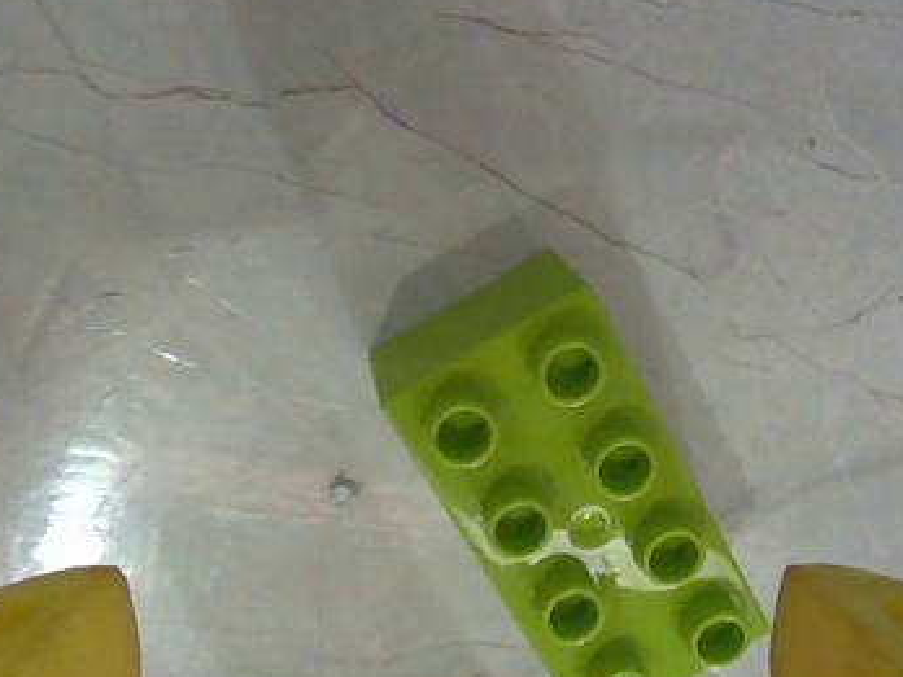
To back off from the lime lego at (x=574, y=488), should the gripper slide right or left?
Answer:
left
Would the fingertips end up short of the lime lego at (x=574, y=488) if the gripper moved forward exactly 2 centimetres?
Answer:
yes
